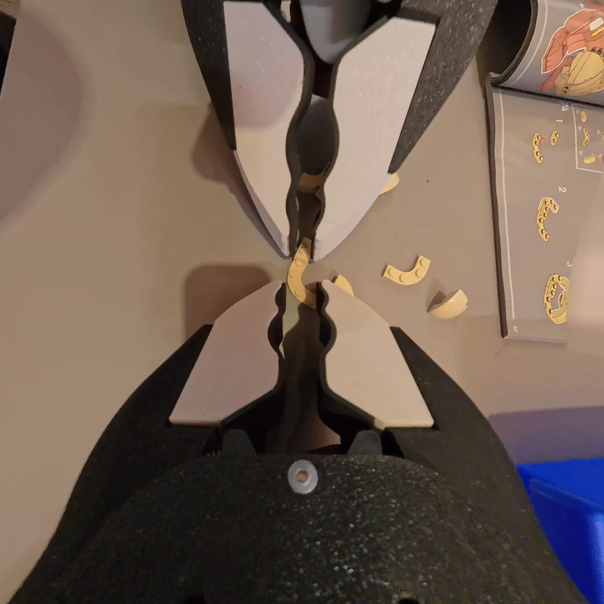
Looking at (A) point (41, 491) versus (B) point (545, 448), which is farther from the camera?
(B) point (545, 448)

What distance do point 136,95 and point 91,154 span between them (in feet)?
0.153

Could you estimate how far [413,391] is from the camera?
72 millimetres

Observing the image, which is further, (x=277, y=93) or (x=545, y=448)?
(x=545, y=448)

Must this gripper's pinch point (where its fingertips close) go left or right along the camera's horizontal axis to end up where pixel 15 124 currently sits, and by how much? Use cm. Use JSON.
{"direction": "left", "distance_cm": 15.9}

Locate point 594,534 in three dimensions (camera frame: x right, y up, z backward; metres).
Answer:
(0.112, -0.089, -0.097)

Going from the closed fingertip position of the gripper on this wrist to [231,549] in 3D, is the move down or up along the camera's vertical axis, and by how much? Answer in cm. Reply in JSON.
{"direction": "down", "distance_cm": 5.0}

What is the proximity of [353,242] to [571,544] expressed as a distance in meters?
0.167

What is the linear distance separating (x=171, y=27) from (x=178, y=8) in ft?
0.054

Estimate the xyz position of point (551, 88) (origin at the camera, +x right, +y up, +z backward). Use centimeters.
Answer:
(17.6, 15.0, -17.9)

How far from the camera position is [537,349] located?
0.163 m

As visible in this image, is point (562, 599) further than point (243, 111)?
No

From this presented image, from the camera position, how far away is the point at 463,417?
0.065 m

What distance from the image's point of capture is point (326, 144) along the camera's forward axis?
0.166 meters

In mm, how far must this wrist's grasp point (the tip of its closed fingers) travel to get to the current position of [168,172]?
103

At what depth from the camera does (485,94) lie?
0.626 ft

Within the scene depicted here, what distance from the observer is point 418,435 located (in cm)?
6.1

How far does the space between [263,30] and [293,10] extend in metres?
0.027

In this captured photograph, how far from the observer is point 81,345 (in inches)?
5.04

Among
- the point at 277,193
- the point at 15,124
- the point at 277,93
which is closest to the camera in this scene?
the point at 277,93

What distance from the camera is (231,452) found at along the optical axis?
0.056 metres

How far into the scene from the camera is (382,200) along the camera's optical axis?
16.5cm

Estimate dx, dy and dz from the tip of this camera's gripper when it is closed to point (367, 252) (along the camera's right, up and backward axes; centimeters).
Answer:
(4.1, 2.1, -1.4)

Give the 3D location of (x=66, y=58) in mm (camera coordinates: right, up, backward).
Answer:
(-140, 145, -151)

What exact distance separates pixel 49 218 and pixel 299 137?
149mm

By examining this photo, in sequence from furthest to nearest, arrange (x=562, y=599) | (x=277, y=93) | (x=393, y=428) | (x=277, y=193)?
1. (x=277, y=193)
2. (x=277, y=93)
3. (x=393, y=428)
4. (x=562, y=599)

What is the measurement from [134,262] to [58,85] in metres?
0.116
